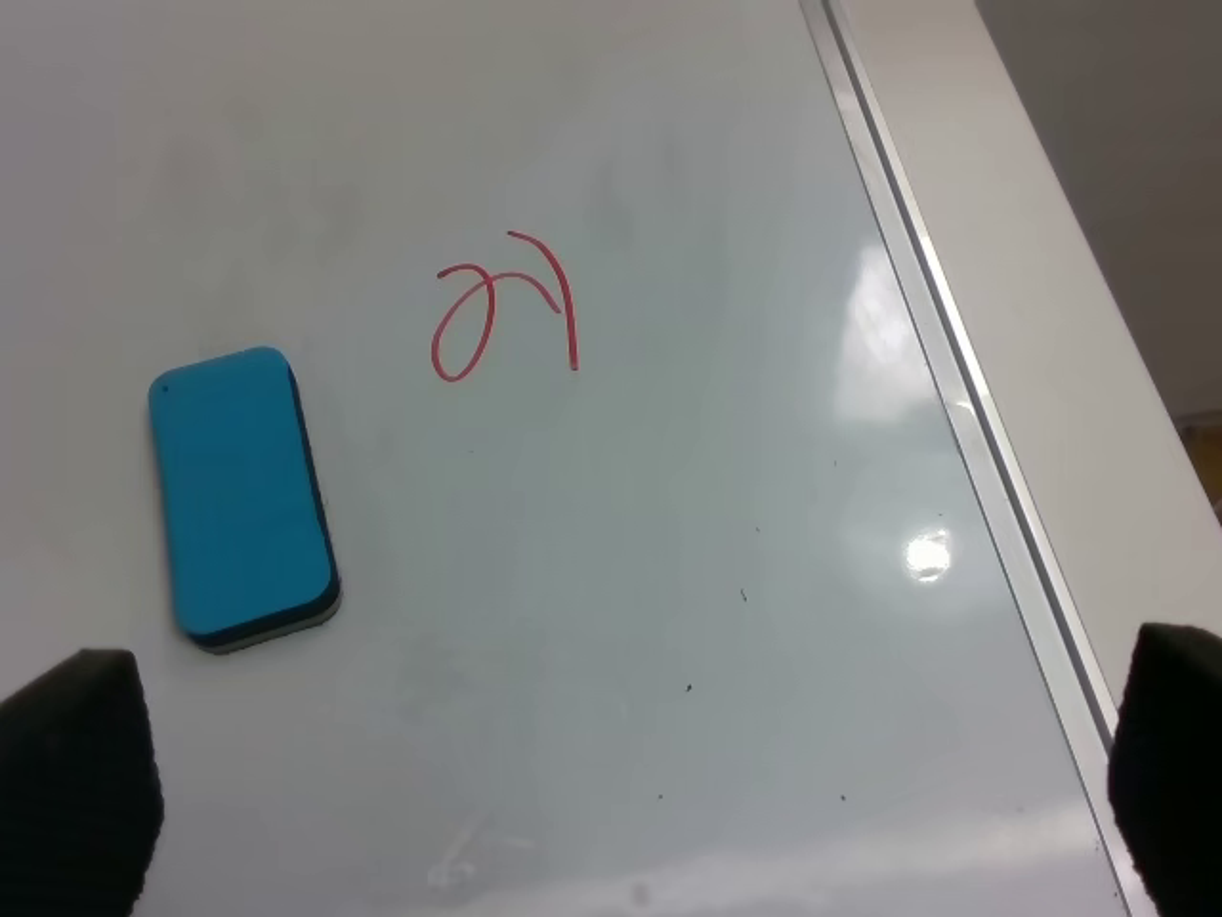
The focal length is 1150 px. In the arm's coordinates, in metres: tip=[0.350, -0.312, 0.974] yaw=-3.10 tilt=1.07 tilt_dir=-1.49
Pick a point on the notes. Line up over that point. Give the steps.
Notes: pixel (505, 308)
Where the gripper would land: below the picture
Error right in the picture ≈ -0.059 m
Error up in the picture ≈ 0.285 m
Picture right, in the arm's axes = (cos(yaw), sin(yaw)) = (cos(-3.10), sin(-3.10)) = (-0.999, -0.042)
Picture up, in the arm's axes = (-sin(yaw), cos(yaw)) = (0.042, -0.999)
Move = error right × picture right + error up × picture up = -0.059 × (-0.999, -0.042) + 0.285 × (0.042, -0.999) = (0.071, -0.282) m
Goal = tip + move = (0.350, -0.312) + (0.071, -0.282) = (0.421, -0.594) m
Length of the move = √(0.071² + (-0.282)²) = 0.291 m
Lined up already (within 0.02 m)? 0.291 ≥ 0.02, so no
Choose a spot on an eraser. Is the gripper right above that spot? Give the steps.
Eraser: pixel (243, 491)
Where the gripper would land: below the picture
Error right in the picture ≈ -0.144 m
Error up in the picture ≈ 0.192 m
Picture right, in the arm's axes = (cos(yaw), sin(yaw)) = (cos(-3.10), sin(-3.10)) = (-0.999, -0.042)
Picture up, in the arm's axes = (-sin(yaw), cos(yaw)) = (0.042, -0.999)
Move = error right × picture right + error up × picture up = -0.144 × (-0.999, -0.042) + 0.192 × (0.042, -0.999) = (0.152, -0.186) m
Goal = tip + move = (0.350, -0.312) + (0.152, -0.186) = (0.502, -0.498) m
Length of the move = √(0.152² + (-0.186)²) = 0.240 m
Lined up (within 0.02 m)? 0.240 ≥ 0.02, so no
